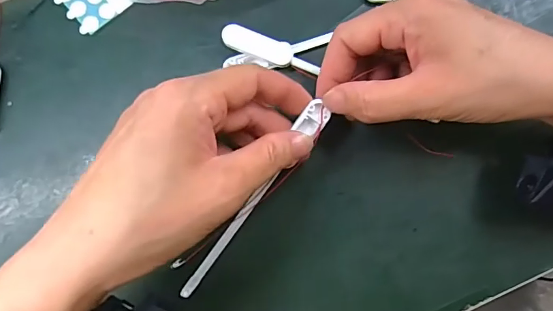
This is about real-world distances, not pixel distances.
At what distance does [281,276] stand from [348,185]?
0.234 feet

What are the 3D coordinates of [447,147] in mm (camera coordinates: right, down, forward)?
(110, -5, 265)

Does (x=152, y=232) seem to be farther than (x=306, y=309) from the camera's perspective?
No

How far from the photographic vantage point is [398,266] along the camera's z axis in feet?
0.88

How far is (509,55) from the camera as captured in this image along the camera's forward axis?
18.5cm

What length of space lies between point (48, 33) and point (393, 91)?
0.745ft

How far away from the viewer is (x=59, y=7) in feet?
1.01

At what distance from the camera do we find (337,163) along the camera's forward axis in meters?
0.28

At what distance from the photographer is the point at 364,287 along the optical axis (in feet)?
0.89

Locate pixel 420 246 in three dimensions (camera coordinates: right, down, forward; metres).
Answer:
(0.092, 0.057, 0.265)

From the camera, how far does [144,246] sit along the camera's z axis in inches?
7.37

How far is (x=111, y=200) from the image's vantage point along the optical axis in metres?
0.19

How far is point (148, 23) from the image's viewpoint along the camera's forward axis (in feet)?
0.99

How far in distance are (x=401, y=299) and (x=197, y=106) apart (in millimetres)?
171

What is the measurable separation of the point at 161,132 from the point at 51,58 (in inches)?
6.08

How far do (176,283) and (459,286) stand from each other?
175mm

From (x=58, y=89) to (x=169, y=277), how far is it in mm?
140

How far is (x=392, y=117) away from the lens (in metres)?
0.22

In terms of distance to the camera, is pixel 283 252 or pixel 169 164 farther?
pixel 283 252

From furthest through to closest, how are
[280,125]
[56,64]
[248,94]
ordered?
1. [56,64]
2. [280,125]
3. [248,94]

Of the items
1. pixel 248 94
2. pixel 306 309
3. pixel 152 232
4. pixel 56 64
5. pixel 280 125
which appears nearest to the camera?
pixel 152 232

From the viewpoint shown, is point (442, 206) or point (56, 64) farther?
point (56, 64)

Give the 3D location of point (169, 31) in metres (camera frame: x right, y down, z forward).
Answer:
(-0.066, -0.080, 0.297)
